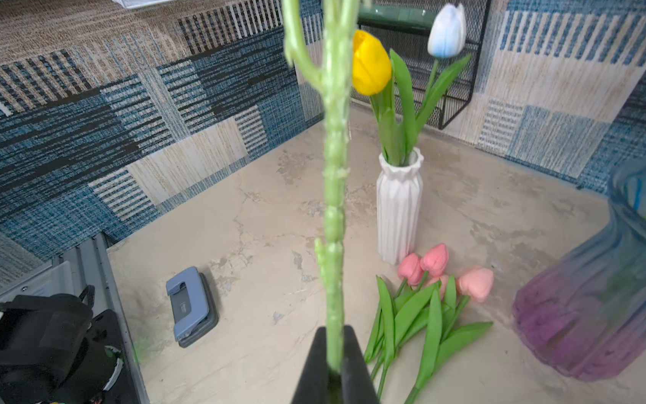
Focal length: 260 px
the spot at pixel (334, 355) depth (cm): 8.0
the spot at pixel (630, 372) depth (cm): 28.3
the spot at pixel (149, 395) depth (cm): 35.3
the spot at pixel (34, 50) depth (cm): 42.2
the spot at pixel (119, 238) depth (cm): 62.4
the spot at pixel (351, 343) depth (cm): 8.3
